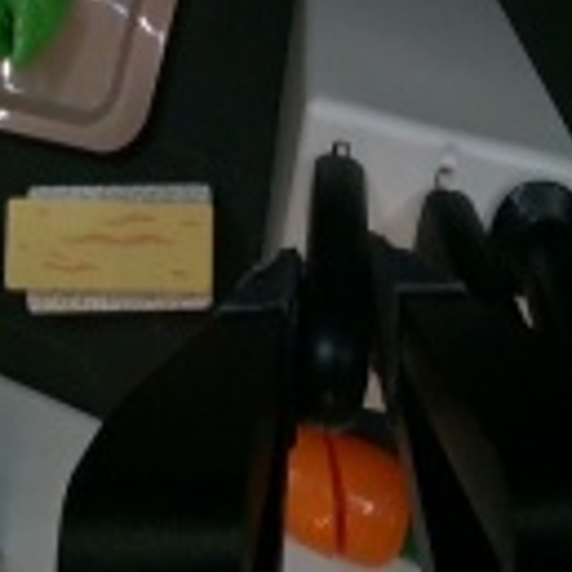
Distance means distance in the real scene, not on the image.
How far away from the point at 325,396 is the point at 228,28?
0.649ft

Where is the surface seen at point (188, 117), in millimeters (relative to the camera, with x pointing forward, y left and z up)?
(292, 41, 54)

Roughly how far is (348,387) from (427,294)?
0.019 m

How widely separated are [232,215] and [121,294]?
0.174ft

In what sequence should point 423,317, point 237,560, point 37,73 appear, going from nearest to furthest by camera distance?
point 237,560
point 423,317
point 37,73

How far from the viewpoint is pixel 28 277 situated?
0.262 meters

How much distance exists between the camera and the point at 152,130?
0.955 feet

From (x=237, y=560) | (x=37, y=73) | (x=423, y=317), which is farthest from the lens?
(x=37, y=73)

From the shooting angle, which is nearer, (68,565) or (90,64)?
(68,565)

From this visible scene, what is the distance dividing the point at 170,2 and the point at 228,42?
2.7cm

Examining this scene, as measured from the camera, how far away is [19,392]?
0.951 ft

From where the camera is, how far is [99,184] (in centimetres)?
29.1

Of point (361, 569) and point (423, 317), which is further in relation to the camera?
point (361, 569)

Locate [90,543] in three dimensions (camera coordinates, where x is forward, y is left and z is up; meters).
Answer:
(0.074, 0.020, -0.020)

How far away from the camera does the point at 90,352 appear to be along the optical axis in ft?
0.958

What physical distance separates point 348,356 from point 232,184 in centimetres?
18.0

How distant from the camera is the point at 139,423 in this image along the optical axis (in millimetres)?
85

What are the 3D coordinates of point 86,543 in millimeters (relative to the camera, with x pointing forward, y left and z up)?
(74, 20, -20)

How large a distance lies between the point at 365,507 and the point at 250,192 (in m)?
0.105

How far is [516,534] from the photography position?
0.074m

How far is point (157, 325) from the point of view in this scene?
0.961ft

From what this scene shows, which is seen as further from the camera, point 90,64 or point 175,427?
point 90,64

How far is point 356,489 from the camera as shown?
27.2 cm
